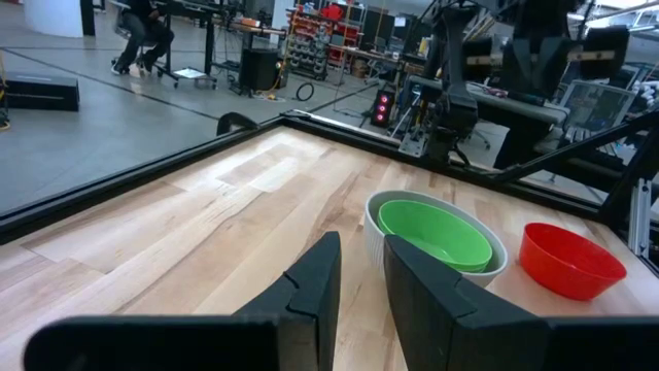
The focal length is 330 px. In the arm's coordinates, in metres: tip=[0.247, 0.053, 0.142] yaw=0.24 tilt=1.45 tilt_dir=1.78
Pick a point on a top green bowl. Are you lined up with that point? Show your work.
Top green bowl: pixel (436, 231)
Where the gripper would land if it went straight down: below the image
Gap right in the image ~ 0.149 m
Gap up in the image ~ 0.257 m
Image right, in the arm's axes = (cos(yaw), sin(yaw)) = (cos(0.24), sin(0.24)) = (0.971, 0.238)
Image up, in the arm's axes = (-sin(yaw), cos(yaw)) = (-0.238, 0.971)
Move = gap right * image right + gap up * image up = 0.149 * (0.971, 0.238) + 0.257 * (-0.238, 0.971) = (0.084, 0.285) m
Goal = tip + move = (0.247, 0.053) + (0.084, 0.285) = (0.331, 0.338) m
Distance to move = sqrt(0.084**2 + 0.285**2) = 0.297 m
Lined up (within 0.02 m)? 0.297 >= 0.02, so no
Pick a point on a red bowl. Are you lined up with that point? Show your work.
Red bowl: pixel (563, 273)
Where the gripper would land if it went straight down: below the image
Gap right in the image ~ 0.327 m
Gap up in the image ~ 0.241 m
Image right, in the arm's axes = (cos(yaw), sin(yaw)) = (cos(0.24), sin(0.24)) = (0.971, 0.238)
Image up, in the arm's axes = (-sin(yaw), cos(yaw)) = (-0.238, 0.971)
Move = gap right * image right + gap up * image up = 0.327 * (0.971, 0.238) + 0.241 * (-0.238, 0.971) = (0.260, 0.312) m
Goal = tip + move = (0.247, 0.053) + (0.260, 0.312) = (0.507, 0.365) m
Distance to move = sqrt(0.260**2 + 0.312**2) = 0.406 m
Lined up (within 0.02 m)? 0.406 >= 0.02, so no
